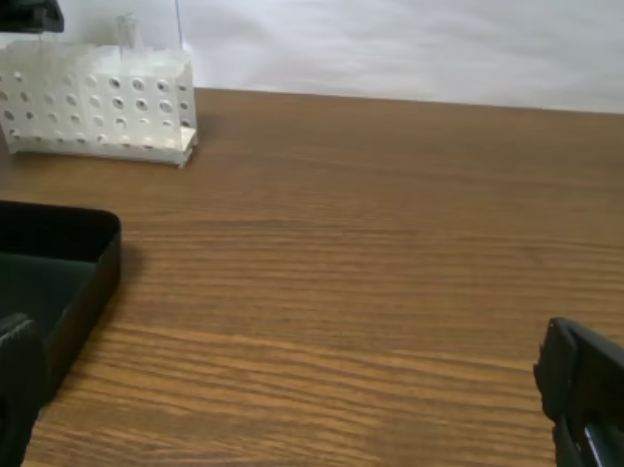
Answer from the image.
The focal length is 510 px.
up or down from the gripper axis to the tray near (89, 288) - down
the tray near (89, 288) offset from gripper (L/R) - 11.8 centimetres to the left
